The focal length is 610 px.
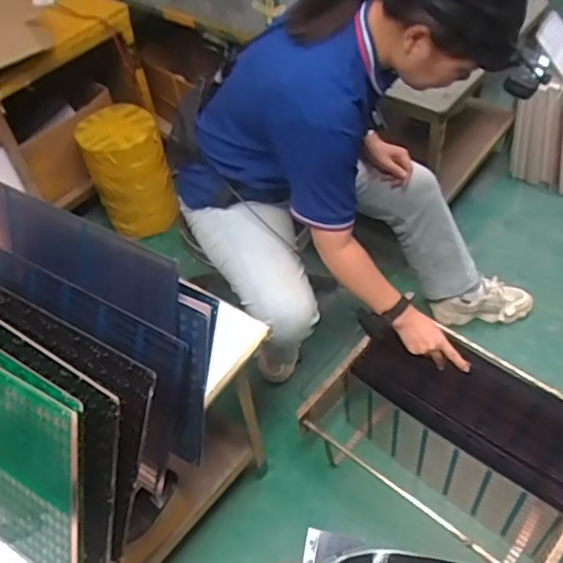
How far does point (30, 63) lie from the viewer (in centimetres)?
156.4

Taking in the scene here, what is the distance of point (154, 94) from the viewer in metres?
1.968

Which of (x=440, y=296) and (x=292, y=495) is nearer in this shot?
(x=292, y=495)

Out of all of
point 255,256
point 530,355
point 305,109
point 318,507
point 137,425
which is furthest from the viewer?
point 530,355

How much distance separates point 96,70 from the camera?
1.837 metres

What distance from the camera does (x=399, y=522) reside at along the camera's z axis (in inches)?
52.42

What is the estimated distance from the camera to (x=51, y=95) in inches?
75.62

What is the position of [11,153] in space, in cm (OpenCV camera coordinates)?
(-44.5, -21.1, 101.2)

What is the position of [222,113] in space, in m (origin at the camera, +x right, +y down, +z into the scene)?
(-0.109, -0.309, 1.131)

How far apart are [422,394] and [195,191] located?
632mm

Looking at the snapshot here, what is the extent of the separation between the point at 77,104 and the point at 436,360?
4.631 feet

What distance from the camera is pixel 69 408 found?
25.43 inches

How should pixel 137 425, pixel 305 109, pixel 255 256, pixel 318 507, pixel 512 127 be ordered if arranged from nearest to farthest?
pixel 137 425 → pixel 305 109 → pixel 255 256 → pixel 318 507 → pixel 512 127

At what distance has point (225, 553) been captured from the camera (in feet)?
4.336

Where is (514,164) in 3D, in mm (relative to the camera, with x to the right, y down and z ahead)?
(789, -396, 2064)

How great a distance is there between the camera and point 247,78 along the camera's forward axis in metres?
1.081

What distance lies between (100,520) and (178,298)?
0.927 feet

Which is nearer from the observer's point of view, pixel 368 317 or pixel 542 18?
pixel 368 317

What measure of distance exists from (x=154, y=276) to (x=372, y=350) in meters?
0.661

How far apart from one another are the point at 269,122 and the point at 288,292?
1.057 feet

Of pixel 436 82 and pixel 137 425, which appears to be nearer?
pixel 137 425

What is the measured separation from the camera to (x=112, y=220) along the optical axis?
1922mm

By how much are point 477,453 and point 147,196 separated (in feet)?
3.913
